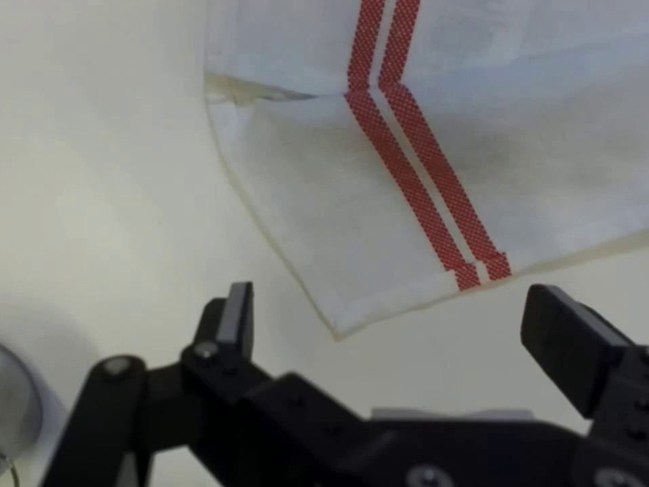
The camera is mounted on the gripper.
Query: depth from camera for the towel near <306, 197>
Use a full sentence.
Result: The z-distance from the camera to the towel near <306, 197> is 9.5 inches.
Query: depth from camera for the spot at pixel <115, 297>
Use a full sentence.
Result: From the lens, the spot at pixel <115, 297> is about 10.6 inches away.
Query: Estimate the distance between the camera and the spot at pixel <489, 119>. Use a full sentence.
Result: In this image, the depth of the spot at pixel <489, 119> is roughly 8.8 inches.
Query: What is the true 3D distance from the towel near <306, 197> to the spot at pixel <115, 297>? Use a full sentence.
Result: The towel near <306, 197> and the spot at pixel <115, 297> are 4.8 inches apart.
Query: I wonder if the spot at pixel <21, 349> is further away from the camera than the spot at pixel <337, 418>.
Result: yes
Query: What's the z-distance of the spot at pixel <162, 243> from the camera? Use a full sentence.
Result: The depth of the spot at pixel <162, 243> is 10.1 inches.
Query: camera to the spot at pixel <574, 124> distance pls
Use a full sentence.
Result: The photo places the spot at pixel <574, 124> at a depth of 8.7 inches.
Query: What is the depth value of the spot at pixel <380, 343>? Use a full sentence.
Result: The distance between the lens and the spot at pixel <380, 343> is 10.3 inches.
